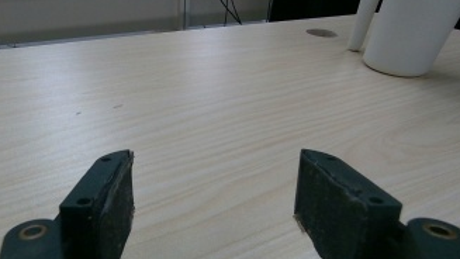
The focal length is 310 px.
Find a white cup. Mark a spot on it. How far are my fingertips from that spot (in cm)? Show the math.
Where the fingertips would meet: pixel (219, 166), depth ≈ 11.2 cm
White cup: pixel (418, 23), depth ≈ 29.8 cm
Forward = object depth - fingertip depth = 29.8 - 11.2 = 18.6 cm
Right of the fingertips ≈ 21.5 cm
Down from the fingertips ≈ -13.0 cm
Total distance = sqrt(forward^2 + right^2 + down^2) = sqrt(18.6^2 + 21.5^2 + (-13.0)^2) = 31.3 cm
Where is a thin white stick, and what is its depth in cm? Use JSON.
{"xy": [366, 14], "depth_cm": 35.9}
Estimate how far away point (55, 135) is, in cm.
21.9
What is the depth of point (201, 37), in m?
0.434
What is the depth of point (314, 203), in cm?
9.2
